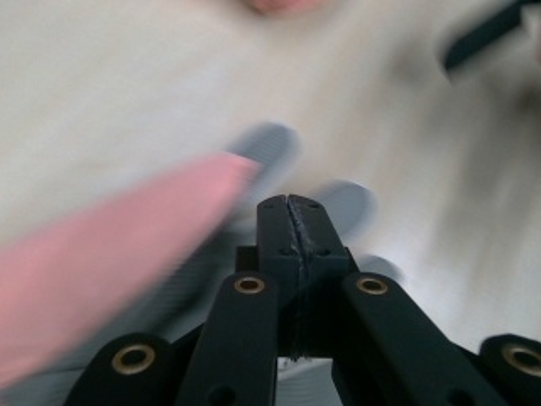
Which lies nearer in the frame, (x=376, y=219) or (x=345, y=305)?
(x=345, y=305)

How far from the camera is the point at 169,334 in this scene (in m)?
0.136

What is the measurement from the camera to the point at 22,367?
11.5 cm

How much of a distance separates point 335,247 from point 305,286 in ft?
0.037

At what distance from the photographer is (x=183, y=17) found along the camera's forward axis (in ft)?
0.687

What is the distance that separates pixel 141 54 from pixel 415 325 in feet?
0.625

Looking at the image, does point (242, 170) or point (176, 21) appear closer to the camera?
point (242, 170)

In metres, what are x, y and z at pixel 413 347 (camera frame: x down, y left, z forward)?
(0.022, -0.021, 0.056)

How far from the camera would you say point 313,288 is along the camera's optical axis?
0.260 feet

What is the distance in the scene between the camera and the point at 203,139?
7.14 inches

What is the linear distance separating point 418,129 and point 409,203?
0.156ft

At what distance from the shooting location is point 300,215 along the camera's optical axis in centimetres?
9.7

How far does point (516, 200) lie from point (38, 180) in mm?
240

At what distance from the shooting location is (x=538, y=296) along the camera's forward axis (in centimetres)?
18.2

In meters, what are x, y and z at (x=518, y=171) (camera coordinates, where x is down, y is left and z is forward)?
(-0.017, -0.138, 0.210)

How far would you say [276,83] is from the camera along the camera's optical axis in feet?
0.667

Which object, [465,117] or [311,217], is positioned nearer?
[311,217]

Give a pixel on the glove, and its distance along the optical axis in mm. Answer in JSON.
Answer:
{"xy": [107, 254], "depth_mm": 148}
